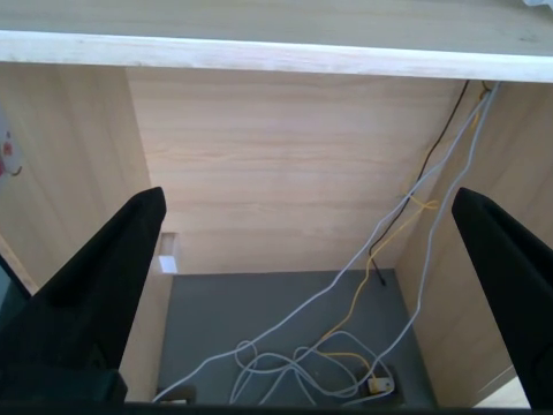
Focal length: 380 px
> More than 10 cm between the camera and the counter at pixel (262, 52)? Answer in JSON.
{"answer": true}
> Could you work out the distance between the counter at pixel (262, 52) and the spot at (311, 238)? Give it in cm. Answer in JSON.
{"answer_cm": 91.7}
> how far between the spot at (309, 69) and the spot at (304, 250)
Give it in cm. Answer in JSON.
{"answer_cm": 94.7}
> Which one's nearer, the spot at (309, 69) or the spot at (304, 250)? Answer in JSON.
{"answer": "spot at (309, 69)"}
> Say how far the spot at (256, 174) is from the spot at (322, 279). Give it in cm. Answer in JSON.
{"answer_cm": 45.2}
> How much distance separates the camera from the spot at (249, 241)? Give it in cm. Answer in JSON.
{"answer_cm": 109.7}
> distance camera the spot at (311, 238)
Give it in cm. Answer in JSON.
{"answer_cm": 111.1}
